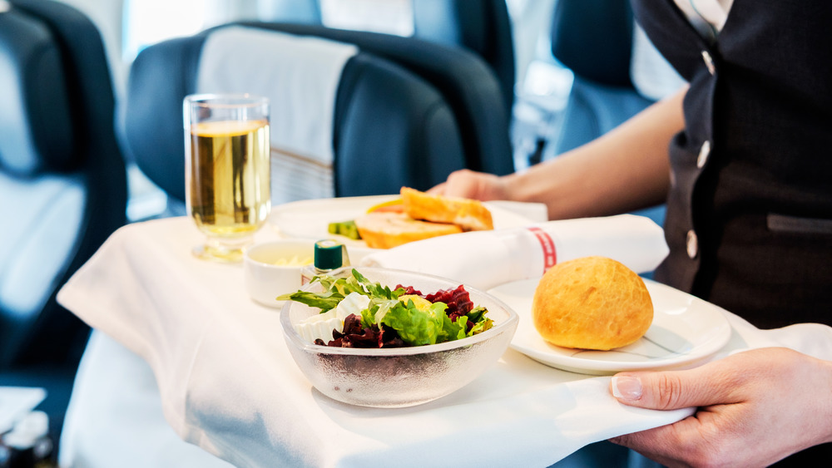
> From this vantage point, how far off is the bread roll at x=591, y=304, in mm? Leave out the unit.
602
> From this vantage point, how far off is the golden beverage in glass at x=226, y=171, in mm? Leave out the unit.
765
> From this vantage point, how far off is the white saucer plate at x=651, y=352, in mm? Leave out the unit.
620
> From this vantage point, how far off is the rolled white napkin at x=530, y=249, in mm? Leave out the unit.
701
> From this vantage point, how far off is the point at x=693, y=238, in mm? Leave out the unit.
845
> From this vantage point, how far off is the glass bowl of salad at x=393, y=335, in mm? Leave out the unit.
539
